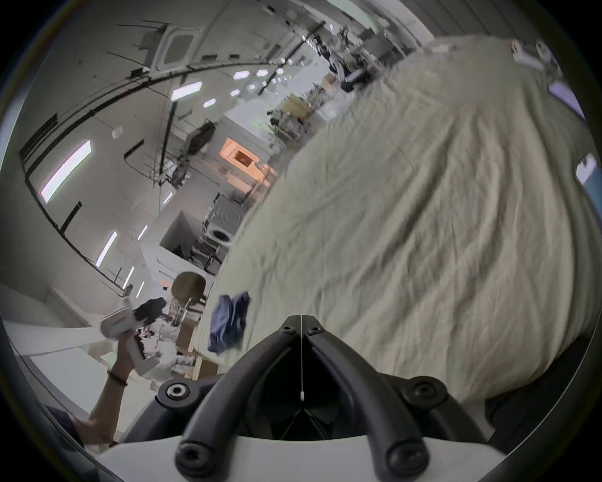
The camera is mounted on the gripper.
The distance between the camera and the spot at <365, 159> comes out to 38 cm.
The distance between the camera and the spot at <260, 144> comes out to 651 cm.
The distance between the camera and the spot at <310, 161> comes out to 73 cm.
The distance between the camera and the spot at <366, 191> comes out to 32 cm.
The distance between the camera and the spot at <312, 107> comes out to 564 cm.
